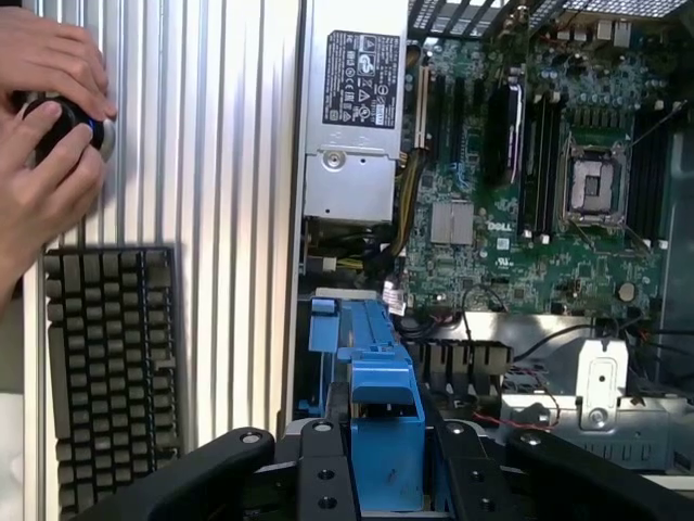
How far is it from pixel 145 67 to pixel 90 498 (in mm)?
454

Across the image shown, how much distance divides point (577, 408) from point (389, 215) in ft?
0.870

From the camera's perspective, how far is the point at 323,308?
1.016ft

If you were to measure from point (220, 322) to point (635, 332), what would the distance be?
467 mm

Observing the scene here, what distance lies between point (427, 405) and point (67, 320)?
1.393ft

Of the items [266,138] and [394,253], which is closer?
[394,253]

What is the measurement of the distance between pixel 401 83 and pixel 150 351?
350 millimetres

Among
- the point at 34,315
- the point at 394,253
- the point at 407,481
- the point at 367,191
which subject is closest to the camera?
the point at 407,481

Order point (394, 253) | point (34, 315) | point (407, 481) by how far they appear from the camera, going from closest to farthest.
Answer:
point (407, 481), point (394, 253), point (34, 315)

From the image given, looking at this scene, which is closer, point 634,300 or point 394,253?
point 394,253

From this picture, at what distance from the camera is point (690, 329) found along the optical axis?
1.432ft

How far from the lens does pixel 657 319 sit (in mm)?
474

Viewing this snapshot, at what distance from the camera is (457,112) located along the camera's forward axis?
44.2cm

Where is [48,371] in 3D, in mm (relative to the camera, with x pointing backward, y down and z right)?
(-455, 115, -321)

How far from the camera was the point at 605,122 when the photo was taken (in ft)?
1.492

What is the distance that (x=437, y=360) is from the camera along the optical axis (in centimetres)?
38.7

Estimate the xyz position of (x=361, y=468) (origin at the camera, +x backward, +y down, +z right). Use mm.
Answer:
(-113, 54, 4)

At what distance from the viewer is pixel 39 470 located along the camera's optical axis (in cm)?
46.5

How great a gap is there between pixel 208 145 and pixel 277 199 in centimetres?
9.2

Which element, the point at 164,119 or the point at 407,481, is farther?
the point at 164,119

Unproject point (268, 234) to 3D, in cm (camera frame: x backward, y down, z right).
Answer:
(-46.6, -3.3, -8.5)

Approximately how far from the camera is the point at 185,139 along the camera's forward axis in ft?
1.489

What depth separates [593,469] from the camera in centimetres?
8.7
